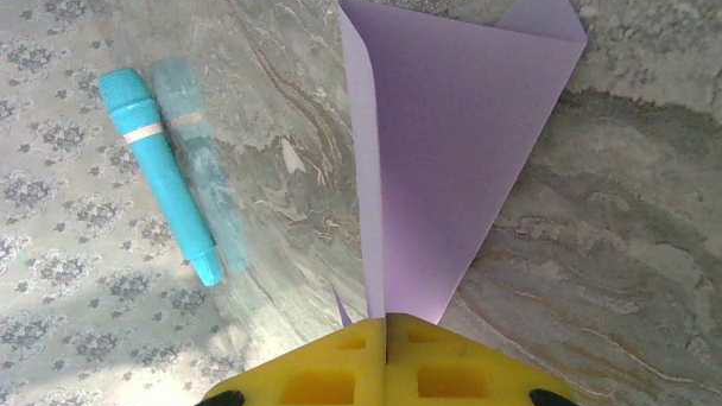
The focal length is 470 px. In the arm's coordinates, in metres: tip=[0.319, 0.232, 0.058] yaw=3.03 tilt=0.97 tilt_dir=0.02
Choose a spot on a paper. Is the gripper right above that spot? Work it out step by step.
Paper: at (455, 97)
Where the gripper would land: (525, 255)
Gap right in the picture ≈ -0.015 m
Gap up in the picture ≈ 0.040 m
Picture right, in the arm's axes = (cos(yaw), sin(yaw)) = (cos(3.03), sin(3.03)) = (-0.994, 0.111)
Picture up, in the arm's axes = (-sin(yaw), cos(yaw)) = (-0.111, -0.994)
Move = gap right × picture right + gap up × picture up = -0.015 × (-0.994, 0.111) + 0.040 × (-0.111, -0.994) = (0.010, -0.041) m
New position = tip + move = (0.319, 0.232) + (0.010, -0.041) = (0.329, 0.191) m
Distance to move = √(0.010² + (-0.041)²) = 0.042 m
Lined up (within 0.02 m)? 0.042 ≥ 0.02, so no
